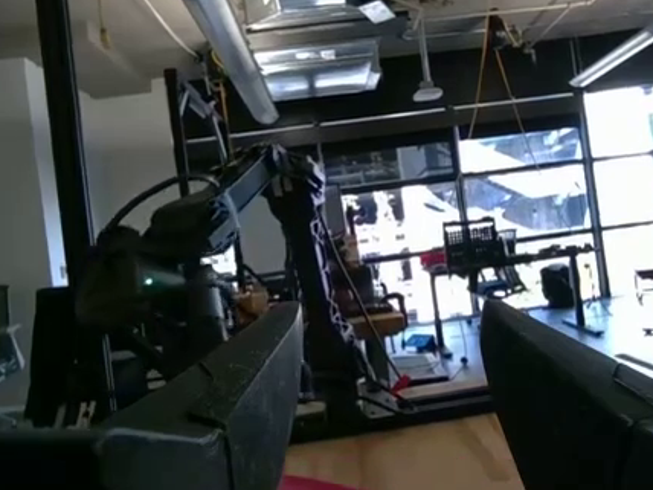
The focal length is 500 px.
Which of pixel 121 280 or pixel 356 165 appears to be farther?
pixel 356 165

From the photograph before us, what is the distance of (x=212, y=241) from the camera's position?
1.521 ft

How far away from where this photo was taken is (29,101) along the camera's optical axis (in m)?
3.766

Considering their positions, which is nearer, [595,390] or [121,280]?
[595,390]

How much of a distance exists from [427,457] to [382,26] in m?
3.782

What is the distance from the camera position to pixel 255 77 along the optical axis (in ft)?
12.134

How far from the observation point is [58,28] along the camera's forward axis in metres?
0.840

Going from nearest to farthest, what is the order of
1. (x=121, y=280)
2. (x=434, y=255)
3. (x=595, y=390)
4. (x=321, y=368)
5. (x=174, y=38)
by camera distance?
(x=595, y=390), (x=121, y=280), (x=321, y=368), (x=174, y=38), (x=434, y=255)

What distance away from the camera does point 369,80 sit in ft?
14.313

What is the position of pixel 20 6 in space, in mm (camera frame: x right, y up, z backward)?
(-2024, 1581, -3390)

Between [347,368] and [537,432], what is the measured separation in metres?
0.688

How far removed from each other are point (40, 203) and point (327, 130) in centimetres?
242.8

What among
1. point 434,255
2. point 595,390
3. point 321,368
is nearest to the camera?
point 595,390

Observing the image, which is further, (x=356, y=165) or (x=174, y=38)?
(x=356, y=165)

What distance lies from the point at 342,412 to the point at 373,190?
156.12 inches

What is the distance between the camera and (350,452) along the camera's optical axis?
0.698 metres

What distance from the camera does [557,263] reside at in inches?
173.48

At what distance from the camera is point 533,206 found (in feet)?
15.078

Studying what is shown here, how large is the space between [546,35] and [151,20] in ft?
11.144

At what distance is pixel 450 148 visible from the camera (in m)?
4.629

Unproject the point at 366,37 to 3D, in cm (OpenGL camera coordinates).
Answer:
(33.1, 166.0, -394.9)

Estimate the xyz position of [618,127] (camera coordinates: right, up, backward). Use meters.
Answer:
(2.783, 1.118, -4.525)

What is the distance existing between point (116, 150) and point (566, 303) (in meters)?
4.147
